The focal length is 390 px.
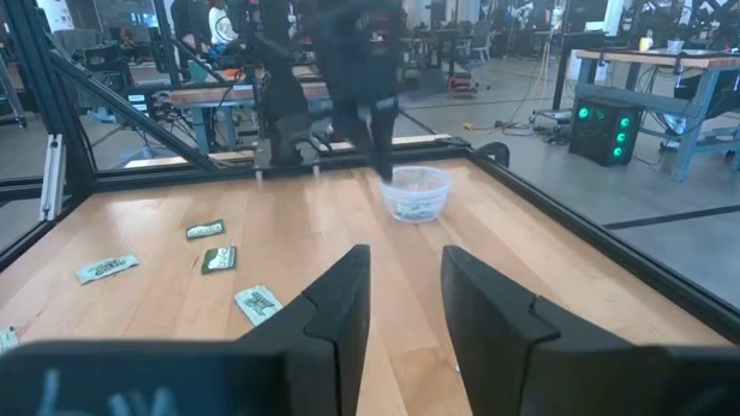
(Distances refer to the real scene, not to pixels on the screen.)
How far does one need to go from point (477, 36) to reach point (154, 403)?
17.901ft

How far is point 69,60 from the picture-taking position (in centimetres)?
62.6

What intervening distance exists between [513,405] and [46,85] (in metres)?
0.809

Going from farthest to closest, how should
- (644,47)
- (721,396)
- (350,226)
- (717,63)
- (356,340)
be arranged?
(644,47) > (717,63) > (350,226) > (356,340) > (721,396)

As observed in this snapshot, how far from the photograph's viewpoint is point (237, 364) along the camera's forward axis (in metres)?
0.035

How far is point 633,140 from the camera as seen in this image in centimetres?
345.7

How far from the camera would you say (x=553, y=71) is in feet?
15.234

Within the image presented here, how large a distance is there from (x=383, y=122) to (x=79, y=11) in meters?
4.085

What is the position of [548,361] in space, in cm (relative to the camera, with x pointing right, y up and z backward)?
(2.5, -2.2, -5.5)

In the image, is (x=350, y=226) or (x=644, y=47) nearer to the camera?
(x=350, y=226)

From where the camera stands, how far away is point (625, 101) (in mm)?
3460

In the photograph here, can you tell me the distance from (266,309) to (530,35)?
5412 mm

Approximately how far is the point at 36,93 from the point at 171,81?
1.697 m

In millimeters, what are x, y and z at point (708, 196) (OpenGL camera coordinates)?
(2479, 83, -2831)

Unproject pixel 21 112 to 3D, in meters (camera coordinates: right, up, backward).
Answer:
(-4.054, 1.108, -4.480)

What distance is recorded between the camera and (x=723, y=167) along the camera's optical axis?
334.1 centimetres

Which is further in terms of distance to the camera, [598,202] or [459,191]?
[598,202]

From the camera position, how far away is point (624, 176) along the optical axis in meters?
3.258

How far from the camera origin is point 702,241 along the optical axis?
2258mm

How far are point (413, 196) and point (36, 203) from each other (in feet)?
2.143

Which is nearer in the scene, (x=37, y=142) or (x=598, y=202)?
(x=598, y=202)

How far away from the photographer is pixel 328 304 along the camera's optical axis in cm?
7.0

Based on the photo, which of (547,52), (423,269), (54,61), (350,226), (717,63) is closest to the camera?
(423,269)
